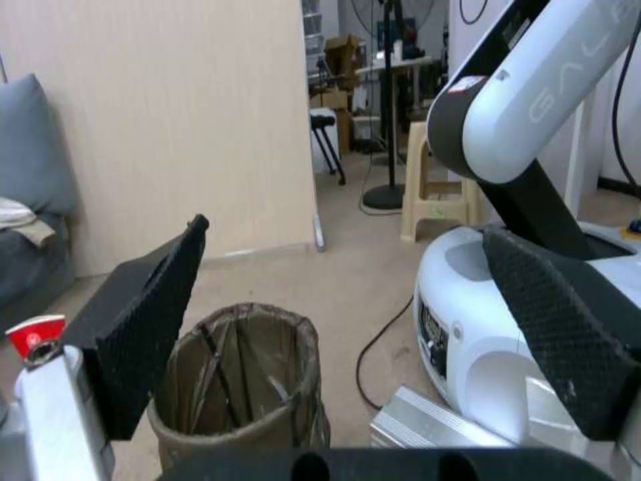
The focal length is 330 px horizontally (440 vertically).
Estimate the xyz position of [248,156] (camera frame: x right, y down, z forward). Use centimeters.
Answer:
(-35.0, -29.8, 154.4)

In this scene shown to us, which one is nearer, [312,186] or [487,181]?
[487,181]

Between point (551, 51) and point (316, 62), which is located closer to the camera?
point (551, 51)

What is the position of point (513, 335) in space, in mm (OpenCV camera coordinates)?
(325, 121, 554)

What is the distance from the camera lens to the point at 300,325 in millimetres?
541

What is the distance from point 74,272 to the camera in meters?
1.547

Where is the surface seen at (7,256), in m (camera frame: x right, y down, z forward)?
(-1.141, 0.044, 1.168)

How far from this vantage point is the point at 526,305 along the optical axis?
0.318 feet

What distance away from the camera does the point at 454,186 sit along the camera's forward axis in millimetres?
1718

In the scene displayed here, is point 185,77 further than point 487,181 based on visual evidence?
Yes

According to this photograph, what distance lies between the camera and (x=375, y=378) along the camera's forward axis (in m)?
0.830

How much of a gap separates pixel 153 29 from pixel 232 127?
1.438 ft

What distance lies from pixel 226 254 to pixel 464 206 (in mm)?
1131

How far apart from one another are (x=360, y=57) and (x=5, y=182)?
4.020 metres

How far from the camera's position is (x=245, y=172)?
1557 millimetres

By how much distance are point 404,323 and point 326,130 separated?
7.378 feet

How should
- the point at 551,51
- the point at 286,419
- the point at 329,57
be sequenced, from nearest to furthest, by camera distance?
the point at 286,419, the point at 551,51, the point at 329,57

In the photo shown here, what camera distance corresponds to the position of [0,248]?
114.9 centimetres

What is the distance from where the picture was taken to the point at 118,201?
1.522 m

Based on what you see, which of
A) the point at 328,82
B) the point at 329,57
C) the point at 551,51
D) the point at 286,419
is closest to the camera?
the point at 286,419

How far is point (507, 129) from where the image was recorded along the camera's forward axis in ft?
1.749

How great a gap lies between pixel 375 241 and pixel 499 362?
1.032 metres

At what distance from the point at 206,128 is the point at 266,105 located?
0.285 meters
